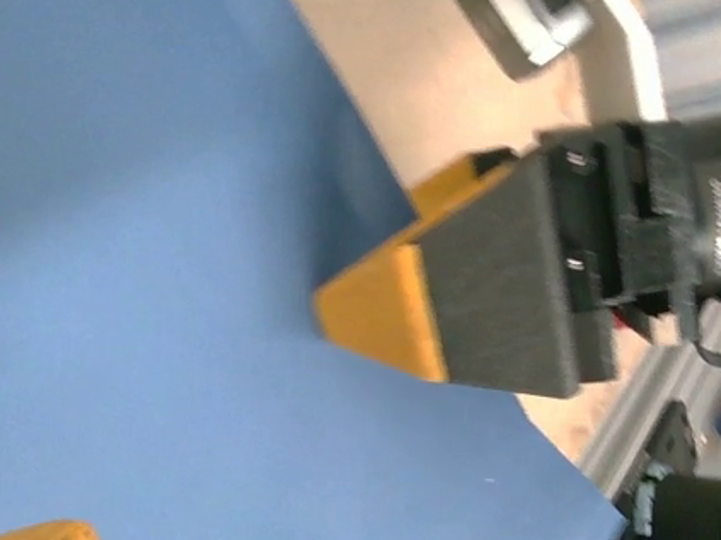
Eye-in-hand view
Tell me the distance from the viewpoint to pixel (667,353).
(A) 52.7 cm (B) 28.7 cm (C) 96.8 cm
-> A
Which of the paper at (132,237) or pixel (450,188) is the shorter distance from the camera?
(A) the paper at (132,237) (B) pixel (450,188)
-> A
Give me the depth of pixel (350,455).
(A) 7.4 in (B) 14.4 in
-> A
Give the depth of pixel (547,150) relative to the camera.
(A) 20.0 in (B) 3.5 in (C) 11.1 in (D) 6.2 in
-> D
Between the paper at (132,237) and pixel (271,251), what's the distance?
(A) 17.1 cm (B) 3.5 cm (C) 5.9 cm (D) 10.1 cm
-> B
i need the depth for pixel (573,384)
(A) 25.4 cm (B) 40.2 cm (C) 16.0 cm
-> C
